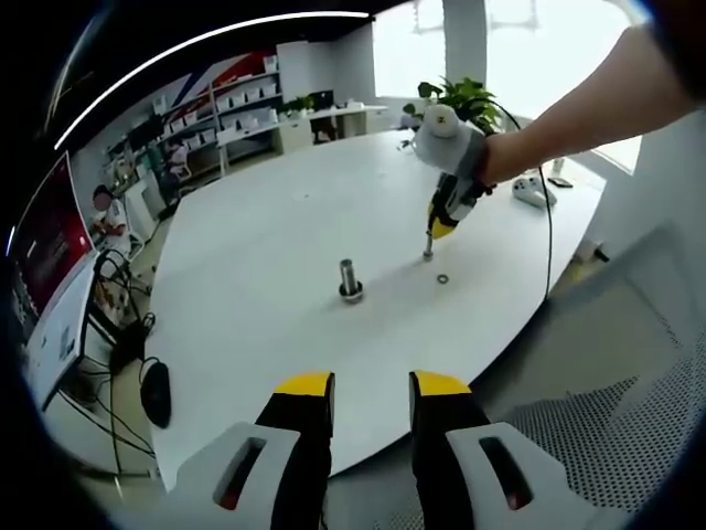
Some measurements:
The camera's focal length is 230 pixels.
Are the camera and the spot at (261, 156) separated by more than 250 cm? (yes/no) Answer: Yes.
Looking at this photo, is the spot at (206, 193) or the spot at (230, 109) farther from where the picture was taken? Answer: spot at (230, 109)
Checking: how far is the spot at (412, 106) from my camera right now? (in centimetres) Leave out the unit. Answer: 84.1
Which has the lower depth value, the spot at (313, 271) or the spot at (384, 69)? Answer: spot at (313, 271)
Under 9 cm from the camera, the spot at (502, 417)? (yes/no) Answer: No.
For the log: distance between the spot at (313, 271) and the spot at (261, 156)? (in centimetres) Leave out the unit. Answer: 443.5
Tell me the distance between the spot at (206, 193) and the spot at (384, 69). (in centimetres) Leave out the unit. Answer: 399.1
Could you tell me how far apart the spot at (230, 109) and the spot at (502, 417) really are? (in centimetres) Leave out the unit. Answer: 558.6
